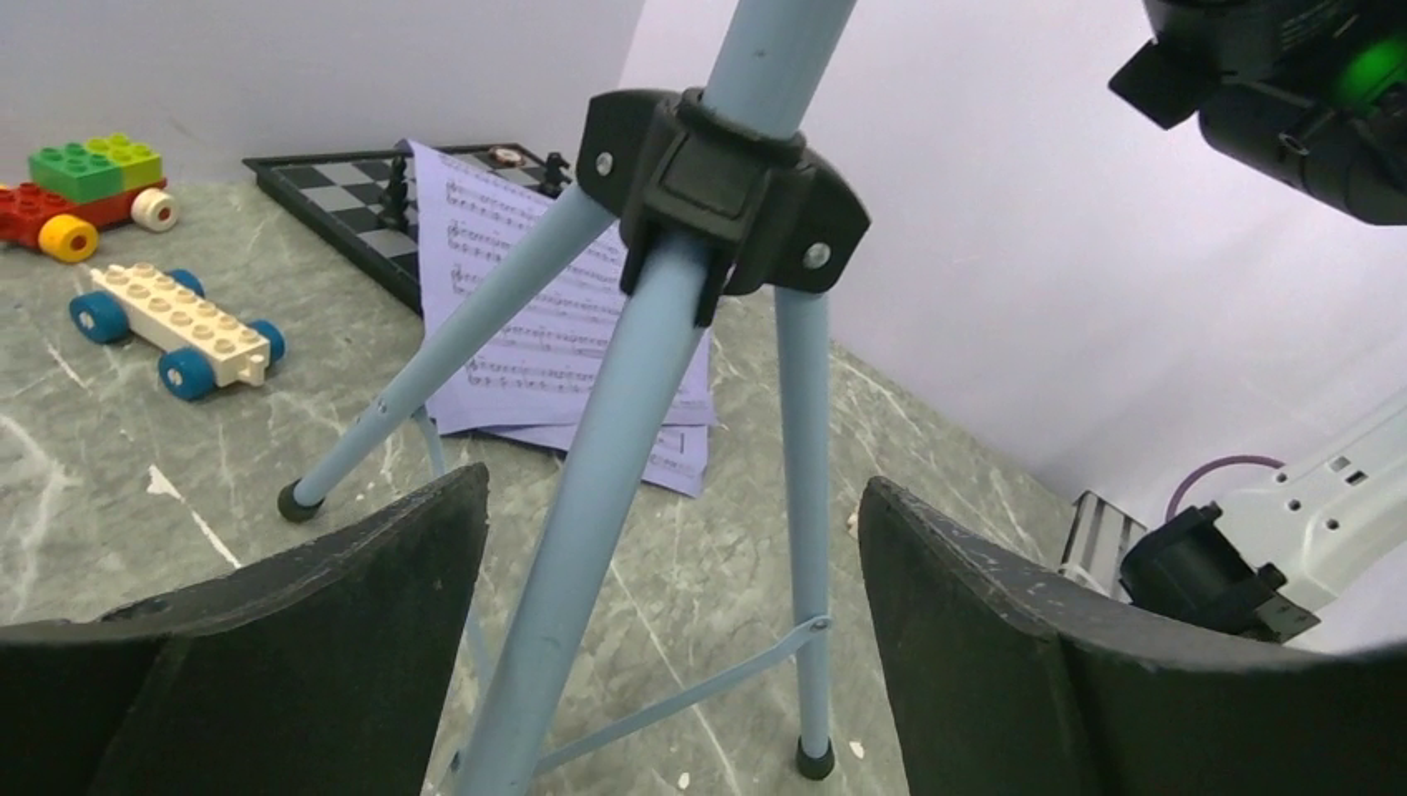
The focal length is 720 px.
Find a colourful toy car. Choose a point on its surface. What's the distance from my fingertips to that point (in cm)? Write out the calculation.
Where the fingertips would meet: at (672, 487), depth ~ 14.9 cm
Colourful toy car: at (95, 189), depth ~ 45.3 cm
Forward = object depth - fingertip depth = 45.3 - 14.9 = 30.4 cm
Right of the fingertips ~ -38.2 cm
Down from the fingertips ~ -15.4 cm
Straight-line distance = sqrt(forward**2 + right**2 + down**2) = sqrt(30.4**2 + (-38.2)**2 + (-15.4)**2) = 51.2 cm
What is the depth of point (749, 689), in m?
0.392
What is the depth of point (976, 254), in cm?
71.2
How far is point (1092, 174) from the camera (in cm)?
63.5
